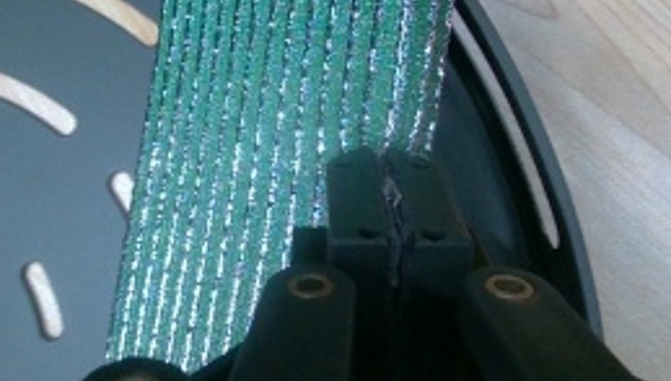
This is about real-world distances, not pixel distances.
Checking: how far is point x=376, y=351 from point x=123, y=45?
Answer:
14.2 cm
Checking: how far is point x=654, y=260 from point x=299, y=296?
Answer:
12.9 cm
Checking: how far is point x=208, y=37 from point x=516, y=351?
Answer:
11.3 cm
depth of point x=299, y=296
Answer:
7.1 cm
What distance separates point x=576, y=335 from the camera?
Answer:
6.4 cm
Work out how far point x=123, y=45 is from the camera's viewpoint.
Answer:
18.0 cm
